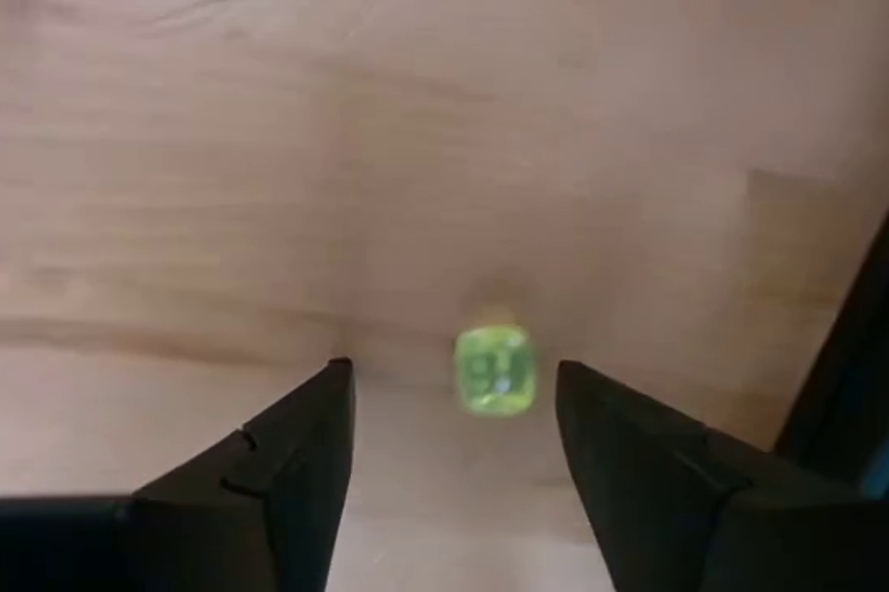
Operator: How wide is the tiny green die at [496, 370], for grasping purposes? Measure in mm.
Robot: 16 mm
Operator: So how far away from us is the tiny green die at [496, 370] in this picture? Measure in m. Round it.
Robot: 0.11 m
